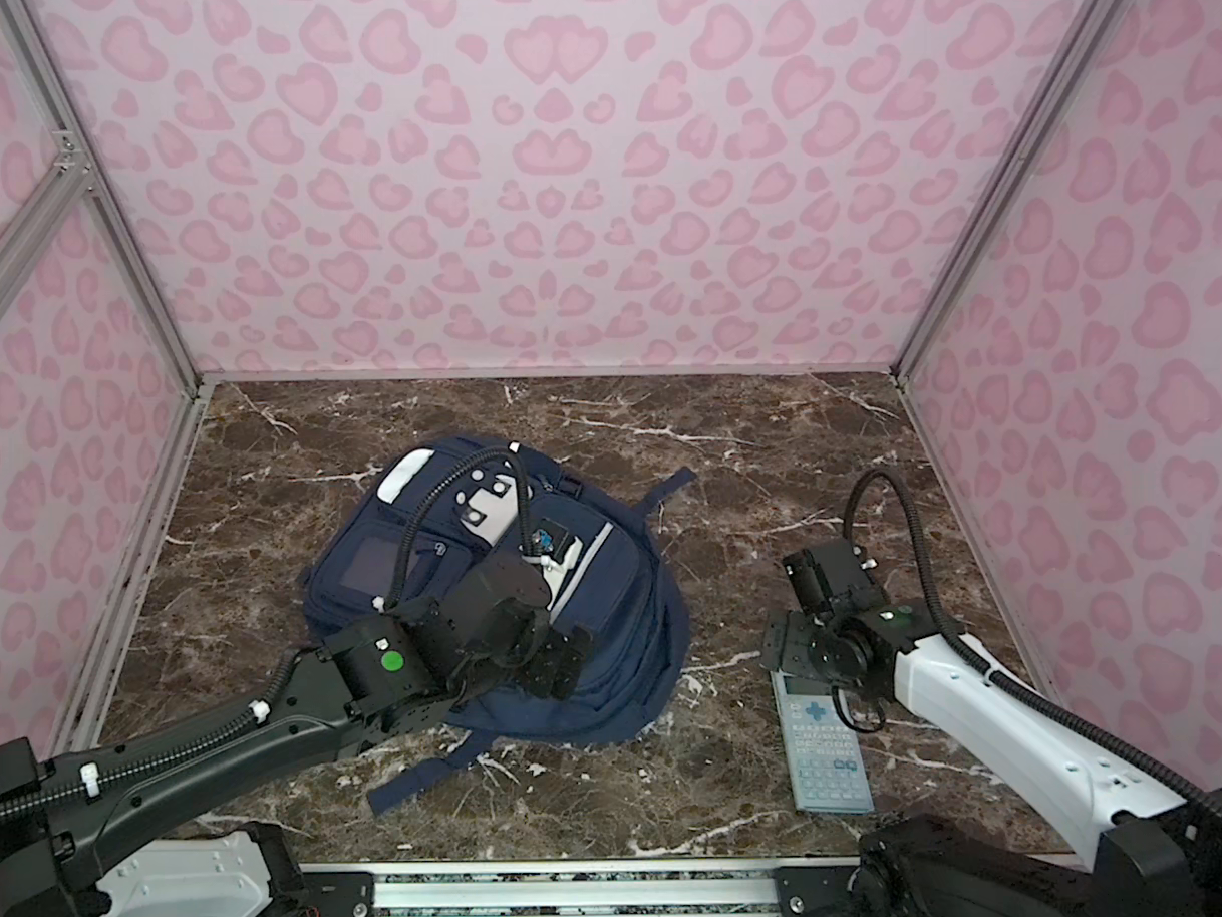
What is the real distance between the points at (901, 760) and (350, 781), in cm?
61.7
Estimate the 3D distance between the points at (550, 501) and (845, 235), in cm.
57.7
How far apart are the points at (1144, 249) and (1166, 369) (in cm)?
13.4
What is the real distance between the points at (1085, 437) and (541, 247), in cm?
72.8
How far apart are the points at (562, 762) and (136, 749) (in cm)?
52.0
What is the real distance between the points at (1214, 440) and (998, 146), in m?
0.450
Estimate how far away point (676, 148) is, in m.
0.984
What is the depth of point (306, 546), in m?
1.027
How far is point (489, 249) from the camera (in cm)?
109.2
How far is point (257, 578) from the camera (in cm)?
100.1
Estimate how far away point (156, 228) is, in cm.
106.3
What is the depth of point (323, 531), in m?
1.045
